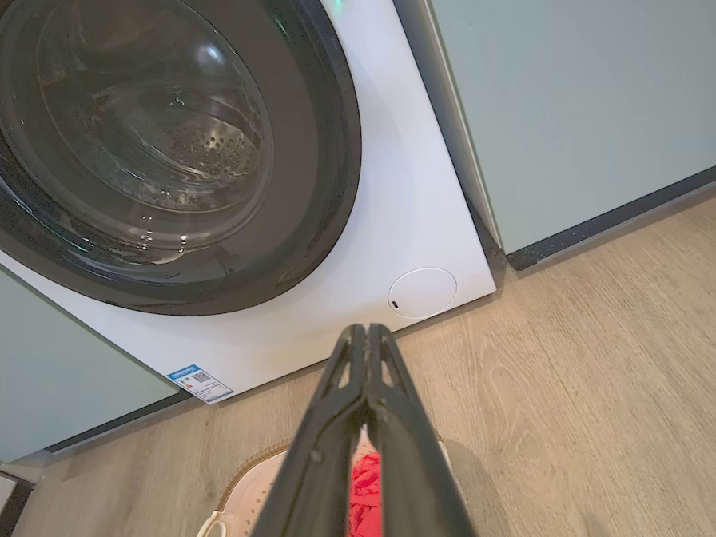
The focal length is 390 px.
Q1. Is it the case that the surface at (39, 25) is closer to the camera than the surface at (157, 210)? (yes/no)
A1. yes

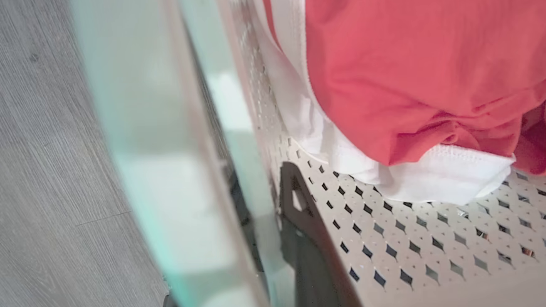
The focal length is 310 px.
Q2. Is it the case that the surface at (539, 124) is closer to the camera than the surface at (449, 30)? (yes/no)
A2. no

